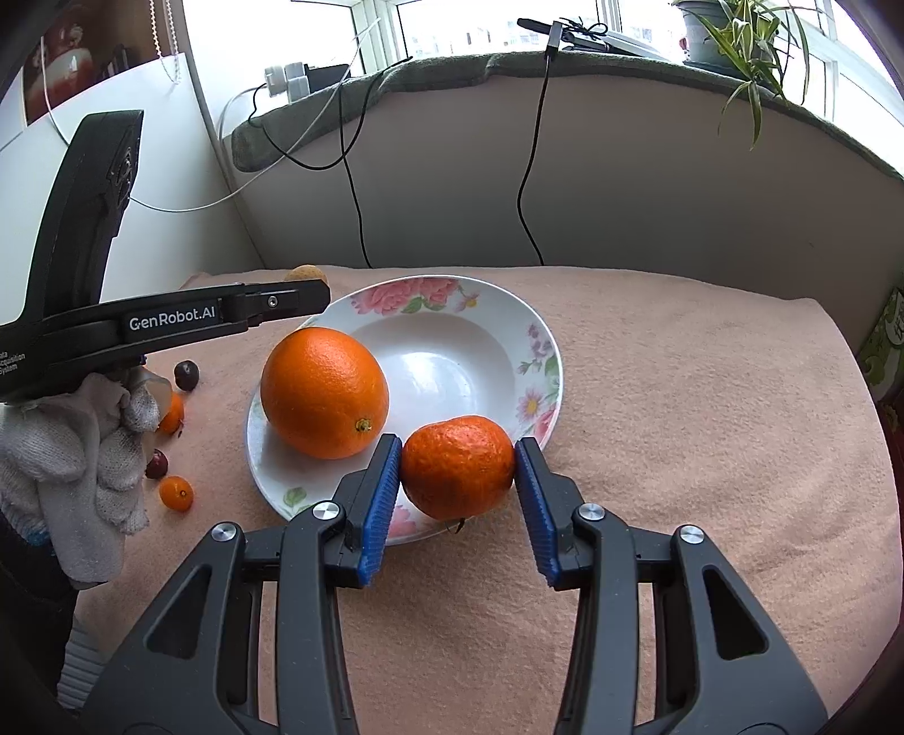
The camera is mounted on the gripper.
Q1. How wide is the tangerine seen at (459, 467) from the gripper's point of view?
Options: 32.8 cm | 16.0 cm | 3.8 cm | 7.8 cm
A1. 3.8 cm

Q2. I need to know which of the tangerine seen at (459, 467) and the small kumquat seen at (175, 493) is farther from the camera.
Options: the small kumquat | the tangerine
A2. the small kumquat

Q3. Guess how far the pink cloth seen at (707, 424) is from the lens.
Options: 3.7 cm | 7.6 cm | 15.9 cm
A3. 15.9 cm

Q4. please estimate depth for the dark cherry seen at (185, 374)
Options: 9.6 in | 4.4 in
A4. 9.6 in

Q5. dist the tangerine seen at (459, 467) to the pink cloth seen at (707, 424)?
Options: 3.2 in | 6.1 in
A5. 6.1 in

